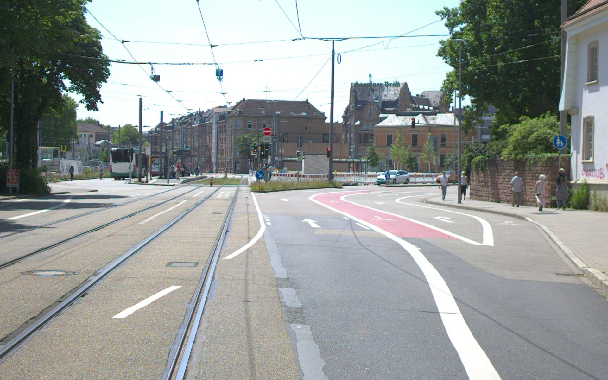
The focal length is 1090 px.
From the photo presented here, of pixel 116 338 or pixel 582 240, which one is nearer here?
pixel 116 338

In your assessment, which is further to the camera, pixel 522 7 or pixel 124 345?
pixel 522 7

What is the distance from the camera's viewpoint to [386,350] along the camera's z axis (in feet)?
31.5

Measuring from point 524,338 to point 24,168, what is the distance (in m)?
46.3

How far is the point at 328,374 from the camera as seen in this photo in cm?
801

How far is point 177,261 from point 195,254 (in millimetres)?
1273

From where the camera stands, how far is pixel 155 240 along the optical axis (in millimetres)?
21517

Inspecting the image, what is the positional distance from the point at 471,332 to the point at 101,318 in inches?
146

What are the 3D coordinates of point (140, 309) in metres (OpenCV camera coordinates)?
(-1.67, 1.27, 11.22)

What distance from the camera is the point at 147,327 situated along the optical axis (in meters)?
10.0

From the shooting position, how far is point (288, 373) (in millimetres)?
8003

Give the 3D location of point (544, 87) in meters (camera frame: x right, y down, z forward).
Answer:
(13.29, -5.37, 59.55)

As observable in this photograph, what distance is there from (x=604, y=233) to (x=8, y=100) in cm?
2794

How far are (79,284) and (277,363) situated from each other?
18.5 ft

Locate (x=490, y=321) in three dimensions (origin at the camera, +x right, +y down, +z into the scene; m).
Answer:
(2.08, 1.49, 12.03)

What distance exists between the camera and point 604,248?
83.0ft

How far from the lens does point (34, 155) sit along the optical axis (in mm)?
57948

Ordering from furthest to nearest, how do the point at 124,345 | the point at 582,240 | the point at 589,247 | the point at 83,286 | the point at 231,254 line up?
1. the point at 582,240
2. the point at 589,247
3. the point at 231,254
4. the point at 83,286
5. the point at 124,345

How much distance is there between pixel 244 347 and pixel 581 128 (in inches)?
1609

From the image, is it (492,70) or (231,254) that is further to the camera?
(492,70)

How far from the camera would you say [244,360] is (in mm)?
8484

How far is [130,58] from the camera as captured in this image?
4926 centimetres

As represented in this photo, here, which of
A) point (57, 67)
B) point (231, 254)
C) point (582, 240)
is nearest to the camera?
point (231, 254)
